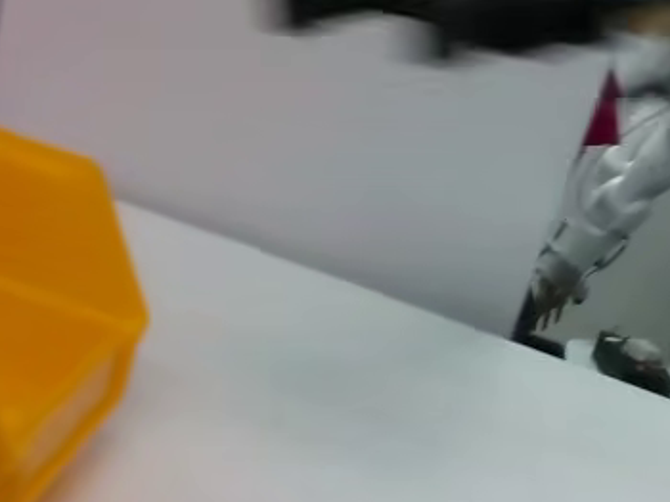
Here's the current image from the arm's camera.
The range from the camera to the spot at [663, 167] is 1.85 meters.
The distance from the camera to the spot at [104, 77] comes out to 0.82 meters.
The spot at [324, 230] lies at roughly 0.83 meters from the camera.
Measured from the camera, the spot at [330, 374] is 0.65 meters away.
